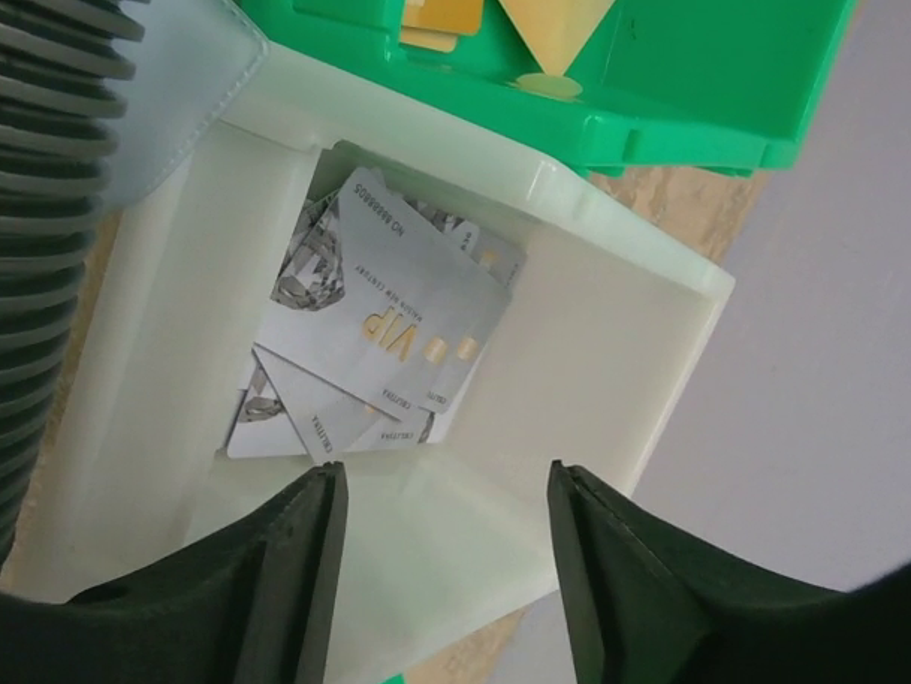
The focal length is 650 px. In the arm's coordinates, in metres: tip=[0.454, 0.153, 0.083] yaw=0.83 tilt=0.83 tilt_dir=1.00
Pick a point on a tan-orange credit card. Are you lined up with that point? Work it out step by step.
Tan-orange credit card: pixel (558, 0)
Spot straight below the gripper: (275, 373)
Gap right in the image ≈ 0.119 m
Gap up in the image ≈ 0.083 m
Image right, in the arm's axes = (cos(yaw), sin(yaw)) = (cos(0.83), sin(0.83)) = (0.675, 0.738)
Image up, in the arm's axes = (-sin(yaw), cos(yaw)) = (-0.738, 0.675)
Move = gap right · image right + gap up · image up = 0.119 · (0.675, 0.738) + 0.083 · (-0.738, 0.675) = (0.019, 0.144) m
Goal = tip + move = (0.454, 0.153) + (0.019, 0.144) = (0.473, 0.297) m
Distance to move = √(0.019² + 0.144²) = 0.145 m
Lined up (within 0.02 m)? 0.145 ≥ 0.02, so no
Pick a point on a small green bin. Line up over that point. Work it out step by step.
Small green bin: pixel (699, 71)
Spot straight below the gripper: (275, 373)
Gap right in the image ≈ 0.161 m
Gap up in the image ≈ 0.060 m
Image right, in the arm's axes = (cos(yaw), sin(yaw)) = (cos(0.83), sin(0.83)) = (0.675, 0.738)
Image up, in the arm's axes = (-sin(yaw), cos(yaw)) = (-0.738, 0.675)
Move = gap right · image right + gap up · image up = 0.161 · (0.675, 0.738) + 0.060 · (-0.738, 0.675) = (0.064, 0.159) m
Goal = tip + move = (0.454, 0.153) + (0.064, 0.159) = (0.518, 0.312) m
Distance to move = √(0.064² + 0.159²) = 0.171 m
Lined up already (within 0.02 m)? 0.171 ≥ 0.02, so no
